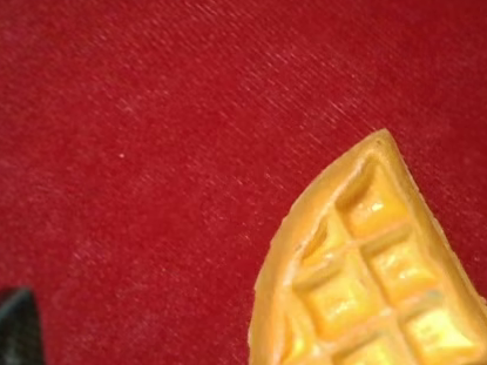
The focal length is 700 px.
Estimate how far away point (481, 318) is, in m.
0.215
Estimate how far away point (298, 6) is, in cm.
25.9
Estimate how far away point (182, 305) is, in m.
0.242
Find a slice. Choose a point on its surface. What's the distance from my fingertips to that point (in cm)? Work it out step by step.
Where the fingertips would meet: pixel (317, 332), depth ≈ 12.0 cm
Slice: pixel (371, 323), depth ≈ 21.2 cm
Forward = object depth - fingertip depth = 21.2 - 12.0 = 9.2 cm
Right of the fingertips ≈ 2.0 cm
Down from the fingertips ≈ 2.1 cm
Straight-line distance = √(forward² + right² + down²) = √(9.2² + 2.0² + 2.1²) = 9.6 cm
